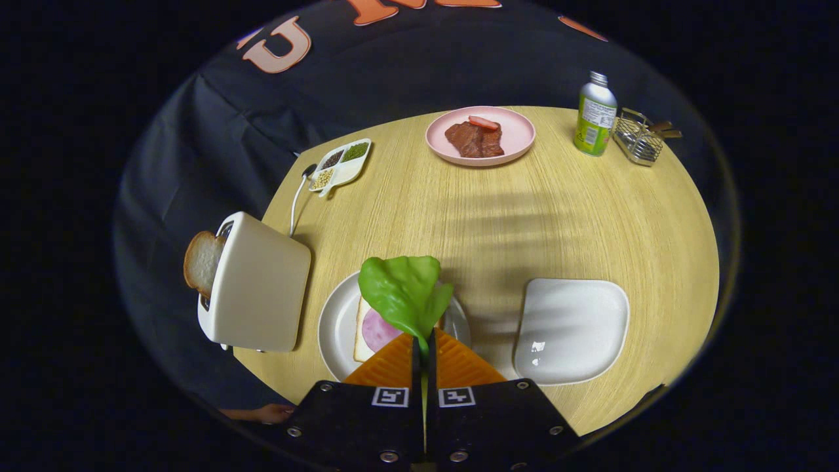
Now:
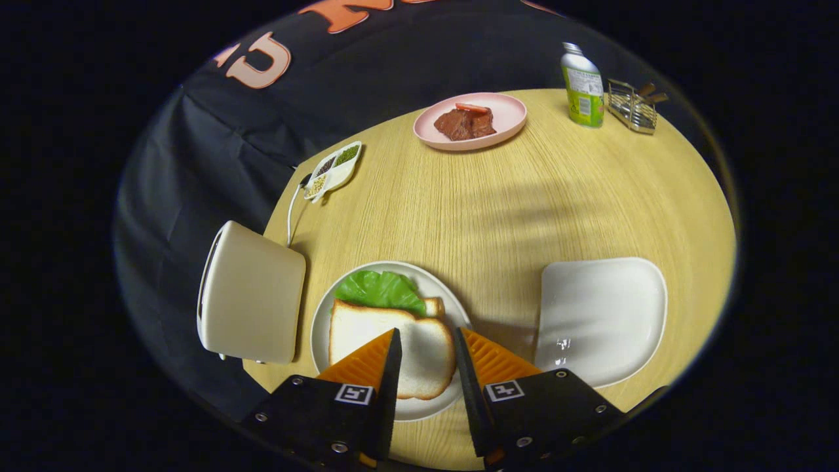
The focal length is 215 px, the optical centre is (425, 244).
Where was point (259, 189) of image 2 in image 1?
[259, 174]
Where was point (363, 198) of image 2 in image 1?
[371, 199]
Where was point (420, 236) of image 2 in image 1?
[425, 243]
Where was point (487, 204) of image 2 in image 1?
[487, 221]
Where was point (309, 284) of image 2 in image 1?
[314, 276]
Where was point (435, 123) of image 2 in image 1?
[446, 133]
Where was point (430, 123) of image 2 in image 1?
[441, 132]
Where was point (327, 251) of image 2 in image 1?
[333, 246]
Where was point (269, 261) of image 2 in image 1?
[277, 252]
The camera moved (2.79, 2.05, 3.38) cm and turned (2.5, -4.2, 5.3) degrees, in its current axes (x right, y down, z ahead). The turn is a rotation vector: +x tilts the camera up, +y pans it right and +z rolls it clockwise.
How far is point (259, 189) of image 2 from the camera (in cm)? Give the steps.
In image 1: (259, 174)
Lens distortion: too large to triangulate
Depth by eye ≈ 72.0 cm
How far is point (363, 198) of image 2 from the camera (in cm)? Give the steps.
In image 1: (371, 199)
Lens distortion: too large to triangulate
Depth by eye ≈ 34.8 cm
